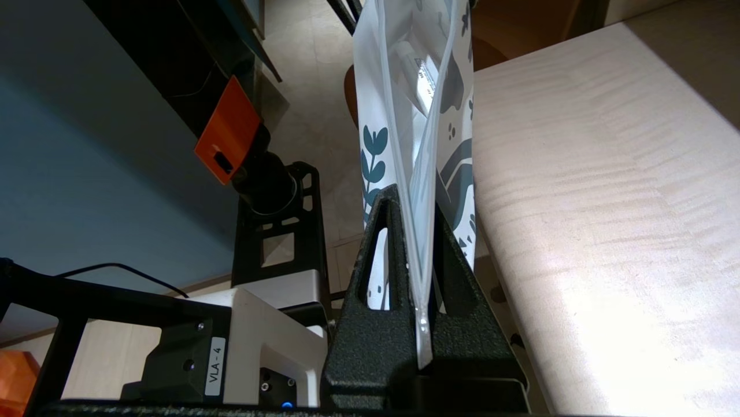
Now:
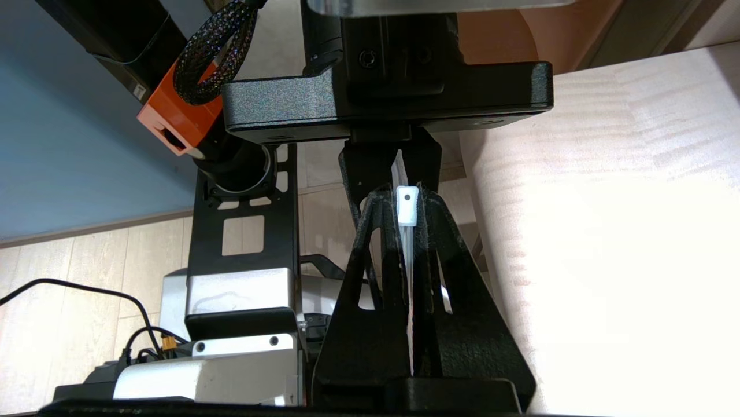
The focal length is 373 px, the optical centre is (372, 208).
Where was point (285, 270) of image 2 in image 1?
[314, 271]
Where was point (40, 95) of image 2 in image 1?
[117, 170]
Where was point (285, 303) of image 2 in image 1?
[315, 299]
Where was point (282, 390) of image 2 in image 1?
[314, 365]
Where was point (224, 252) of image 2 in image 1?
[262, 265]
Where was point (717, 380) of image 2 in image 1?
[665, 249]
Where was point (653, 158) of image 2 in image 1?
[589, 101]
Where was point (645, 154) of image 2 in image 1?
[582, 100]
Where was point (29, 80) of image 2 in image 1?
[111, 158]
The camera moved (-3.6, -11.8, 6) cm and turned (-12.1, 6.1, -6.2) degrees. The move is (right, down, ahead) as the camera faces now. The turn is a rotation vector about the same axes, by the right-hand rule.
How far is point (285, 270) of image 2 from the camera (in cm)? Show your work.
In image 1: (314, 271)
Lens distortion: small
Without the rotation = (314, 271) rotated by (12.1, -6.1, 6.2) degrees = (271, 183)
Parallax in y = 183 − 270 = -87 px
Pixels from centre = 183 − 208 = -25 px
Depth = (focal length × move down − pixels from centre × move ahead) ÷ parallax = (373 × (-11.8) − (-25) × 6) ÷ (-87) = (-4401.4 − (-150)) ÷ (-87) = -4251.4 ÷ (-87) = 48.9 cm
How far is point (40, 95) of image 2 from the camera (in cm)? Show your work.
In image 1: (117, 170)
Lens distortion: small
Without the rotation = (117, 170) rotated by (12.1, -6.1, 6.2) degrees = (48, 46)
Parallax in y = 46 − 95 = -49 px
Pixels from centre = 46 − 208 = -162 px
Depth = (focal length × move down − pixels from centre × move ahead) ÷ parallax = (373 × (-11.8) − (-162) × 6) ÷ (-49) = (-4401.4 − (-972)) ÷ (-49) = -3429.4 ÷ (-49) = 70.0 cm
